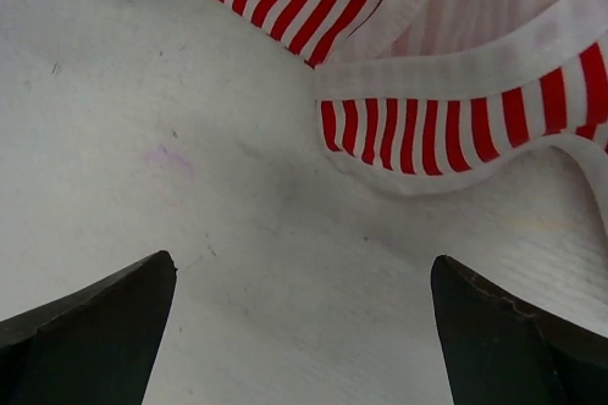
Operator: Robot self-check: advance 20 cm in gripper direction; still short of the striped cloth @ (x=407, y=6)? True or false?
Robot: False.
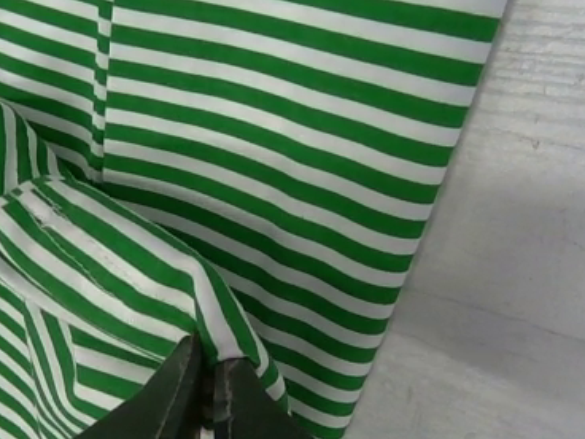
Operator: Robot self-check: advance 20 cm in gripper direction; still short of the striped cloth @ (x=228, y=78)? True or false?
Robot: False.
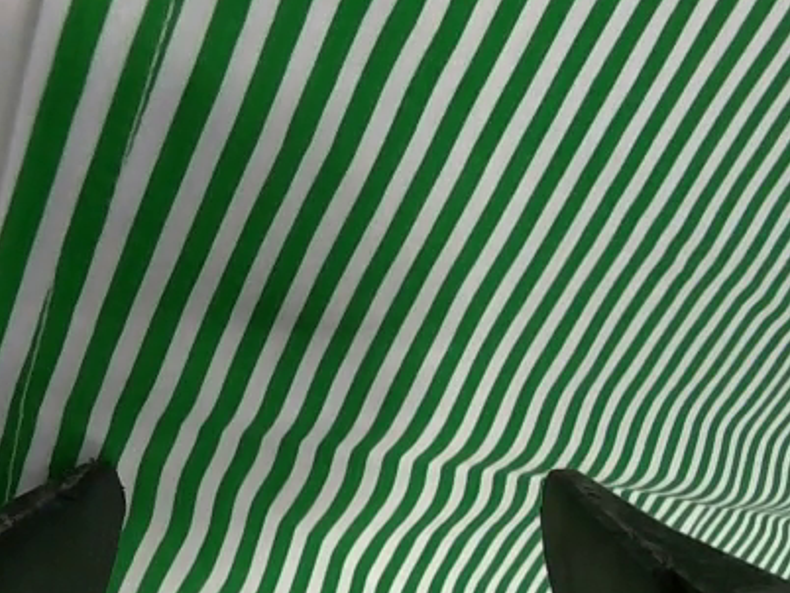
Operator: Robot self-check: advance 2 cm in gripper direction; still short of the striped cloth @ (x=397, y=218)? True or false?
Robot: True.
